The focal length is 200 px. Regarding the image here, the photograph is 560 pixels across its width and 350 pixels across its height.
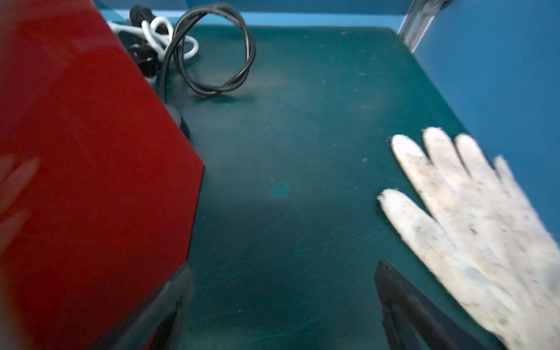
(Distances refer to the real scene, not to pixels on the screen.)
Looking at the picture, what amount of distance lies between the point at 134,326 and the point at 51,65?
3.68 inches

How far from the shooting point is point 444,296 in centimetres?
15.4

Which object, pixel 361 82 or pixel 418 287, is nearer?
pixel 418 287

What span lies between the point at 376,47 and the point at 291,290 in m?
0.386

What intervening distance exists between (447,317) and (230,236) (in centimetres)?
14.4

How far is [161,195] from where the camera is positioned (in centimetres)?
13.5

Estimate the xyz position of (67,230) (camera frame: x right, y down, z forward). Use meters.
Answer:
(-0.083, 0.023, 0.077)

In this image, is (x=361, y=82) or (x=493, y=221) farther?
(x=361, y=82)

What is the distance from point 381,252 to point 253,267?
0.110 meters

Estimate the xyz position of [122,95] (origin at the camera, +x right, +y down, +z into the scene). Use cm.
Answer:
(-8.4, -3.7, 10.5)

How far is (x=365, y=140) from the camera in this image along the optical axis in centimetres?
23.5

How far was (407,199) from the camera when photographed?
0.614ft

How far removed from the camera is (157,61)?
0.253 m

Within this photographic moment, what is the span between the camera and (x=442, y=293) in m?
0.155

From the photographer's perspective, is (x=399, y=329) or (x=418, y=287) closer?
(x=399, y=329)

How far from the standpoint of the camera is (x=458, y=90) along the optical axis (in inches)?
12.16

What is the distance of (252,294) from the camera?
149mm

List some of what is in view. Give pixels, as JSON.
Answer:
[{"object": "coiled black cable", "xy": [208, 52]}]
